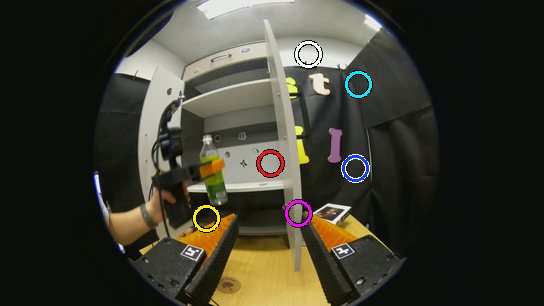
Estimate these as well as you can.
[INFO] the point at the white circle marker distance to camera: 121.2 centimetres.
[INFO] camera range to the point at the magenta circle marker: 19.4 centimetres.
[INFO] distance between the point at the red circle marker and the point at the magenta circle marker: 51.6 centimetres.
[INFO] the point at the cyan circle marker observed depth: 115.0 centimetres.
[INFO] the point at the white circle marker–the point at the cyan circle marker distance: 64.7 centimetres.
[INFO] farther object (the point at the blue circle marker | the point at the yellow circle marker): The point at the blue circle marker.
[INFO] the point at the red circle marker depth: 70.6 centimetres.
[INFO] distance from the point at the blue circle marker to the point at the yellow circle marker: 116.9 centimetres.
